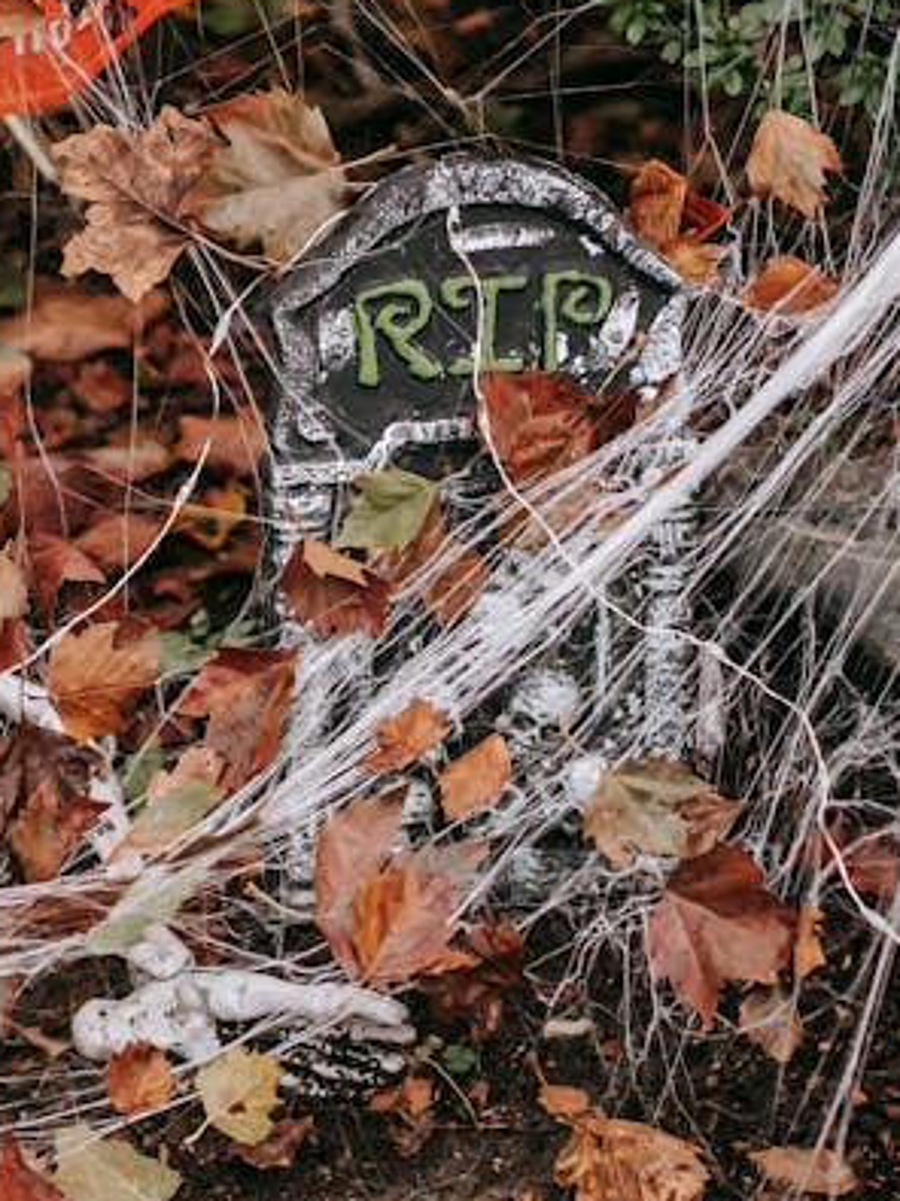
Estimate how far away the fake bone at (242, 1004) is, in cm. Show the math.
Endpoints: (73, 1017), (413, 1032)
Actual size: about 32.3 cm
Size in the image = sqrt((413 - 73)^2 + (1032 - 1017)^2) = 340 px
Focal length: about 2860 px
Depth = focal length * actual size / size in the image = 2860 * 32.3 / 340 = 271.7 cm
